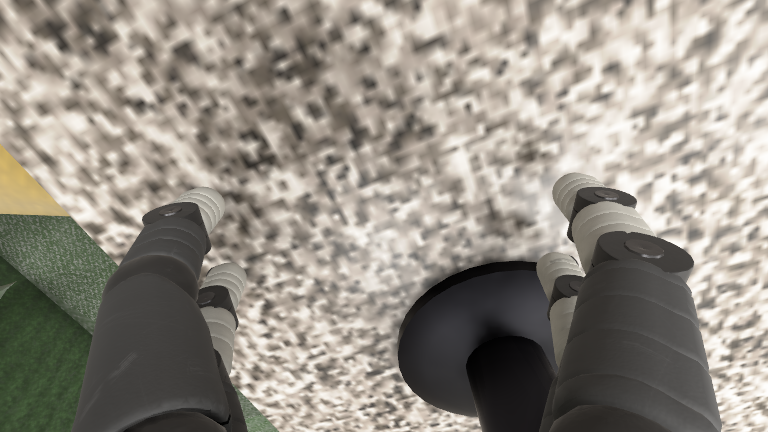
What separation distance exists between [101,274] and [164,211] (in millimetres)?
677

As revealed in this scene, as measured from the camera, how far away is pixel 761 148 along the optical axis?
5.31 inches

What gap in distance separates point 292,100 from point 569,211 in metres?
0.11

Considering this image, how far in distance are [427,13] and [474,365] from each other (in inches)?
6.44

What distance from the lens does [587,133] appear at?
13.2cm

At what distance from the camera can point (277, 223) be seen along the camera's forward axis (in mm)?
152

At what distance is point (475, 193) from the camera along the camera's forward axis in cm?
14.5

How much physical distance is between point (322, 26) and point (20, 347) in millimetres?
814

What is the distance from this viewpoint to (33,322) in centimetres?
58.2

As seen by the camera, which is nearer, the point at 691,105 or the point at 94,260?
the point at 691,105

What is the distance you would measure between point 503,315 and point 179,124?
17.3cm

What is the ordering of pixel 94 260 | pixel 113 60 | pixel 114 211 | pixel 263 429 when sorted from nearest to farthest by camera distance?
1. pixel 113 60
2. pixel 114 211
3. pixel 94 260
4. pixel 263 429

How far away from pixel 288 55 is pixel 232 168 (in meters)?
0.05

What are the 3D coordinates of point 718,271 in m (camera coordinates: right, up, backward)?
(0.174, -0.029, -0.164)

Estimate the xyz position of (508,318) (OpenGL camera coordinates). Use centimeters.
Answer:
(6.4, -5.2, -16.1)

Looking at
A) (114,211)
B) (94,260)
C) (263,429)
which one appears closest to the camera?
(114,211)

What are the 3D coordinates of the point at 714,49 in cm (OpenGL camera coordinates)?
(12.4, 6.2, -11.8)

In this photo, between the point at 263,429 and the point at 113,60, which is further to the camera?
the point at 263,429

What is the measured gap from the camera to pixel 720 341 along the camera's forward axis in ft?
0.61

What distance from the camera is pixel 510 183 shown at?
0.14m

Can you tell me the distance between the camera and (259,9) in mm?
113

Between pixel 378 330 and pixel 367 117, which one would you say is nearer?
pixel 367 117

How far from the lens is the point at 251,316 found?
7.08 inches
